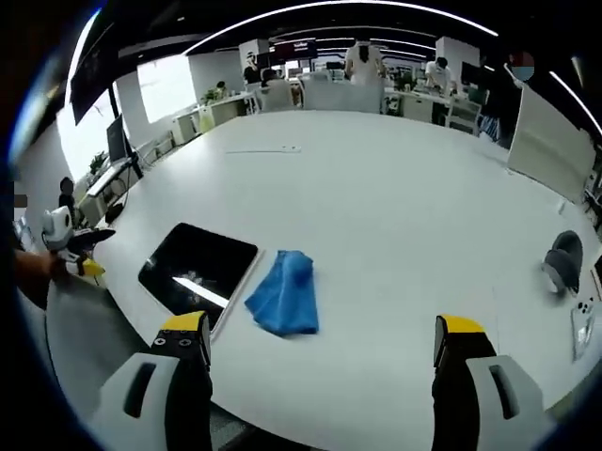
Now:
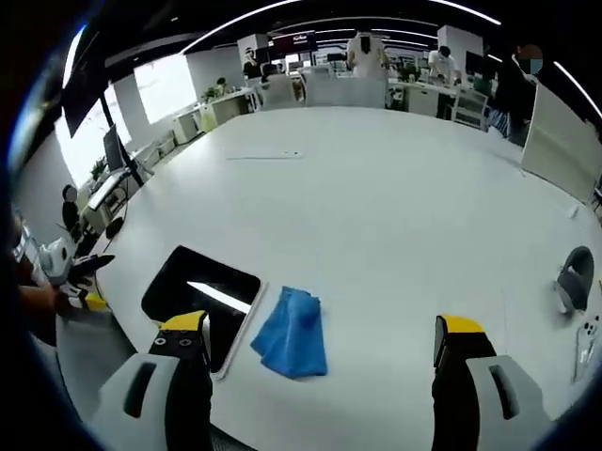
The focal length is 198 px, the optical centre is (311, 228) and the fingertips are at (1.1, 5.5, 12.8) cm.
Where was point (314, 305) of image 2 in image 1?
[307, 264]
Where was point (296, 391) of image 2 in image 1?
[288, 350]
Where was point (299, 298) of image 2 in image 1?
[293, 256]
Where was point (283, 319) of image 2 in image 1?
[278, 280]
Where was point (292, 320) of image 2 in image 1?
[286, 277]
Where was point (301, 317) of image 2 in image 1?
[294, 273]
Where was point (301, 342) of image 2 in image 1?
[294, 299]
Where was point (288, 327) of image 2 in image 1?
[281, 285]
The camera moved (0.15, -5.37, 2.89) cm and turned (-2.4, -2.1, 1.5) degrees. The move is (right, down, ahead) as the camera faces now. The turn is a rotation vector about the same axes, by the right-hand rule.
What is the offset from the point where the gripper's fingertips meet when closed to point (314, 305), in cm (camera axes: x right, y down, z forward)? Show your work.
Match in image 1: (307, 264)
Lens distortion: small
Without the rotation = (307, 264) rotated by (2.4, 2.1, -1.5) degrees = (315, 255)
Shift in y = 255 - 305 = -50 px
Pixels from centre = 255 - 228 = 27 px
Depth = (focal length * move down - pixels from centre * move ahead) / shift = (198 * (-5.37) - 27 * 2.89) / (-50) = (-1063.26 - 78.03) / (-50) = -1141.29 / (-50) = 22.8 cm
Right of the camera ~ 0.4 cm
Down from the camera ~ 9.5 cm
From the fingertips = (right, down, depth) - fingertips = (0.4, 9.5, 22.8) - (1.1, 5.5, 12.8) = (-0.7, 4.0, 10.0) cm
Between the fingers? no
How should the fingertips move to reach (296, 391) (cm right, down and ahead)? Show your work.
Match in image 1: (288, 350)
Lens distortion: too large to triangulate
Estimated depth ~ 16.5 cm
Right of the camera ~ -1.6 cm
Down from the camera ~ 18.3 cm
From the fingertips = (right, down, depth) - fingertips = (-1.6, 18.3, 16.5) - (1.1, 5.5, 12.8) = (-2.7, 12.8, 3.7) cm
Between the fingers? no
